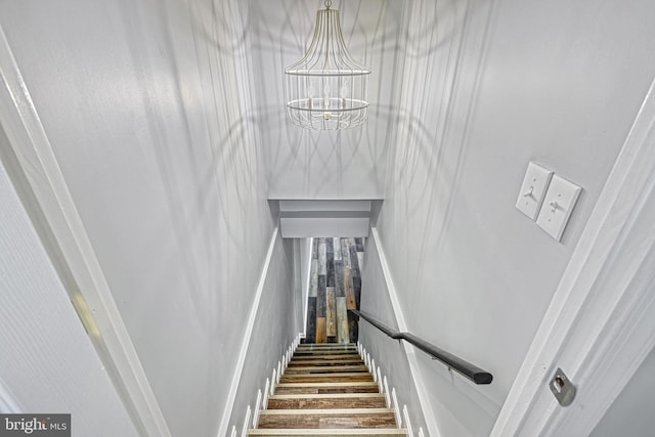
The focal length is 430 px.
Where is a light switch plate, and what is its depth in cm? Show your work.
Location: (558, 206)
Endpoints: (549, 234), (566, 180)
Span in the image = sqrt((566 - 549)^2 + (234 - 180)^2) = 57 px
Real span ≈ 11.0 cm
Depth = focal length * real span / span in the image = 430 * 11.0 / 57 = 83.0 cm
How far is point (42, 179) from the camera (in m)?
0.695
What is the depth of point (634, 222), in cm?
70.6
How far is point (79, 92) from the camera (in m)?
0.785
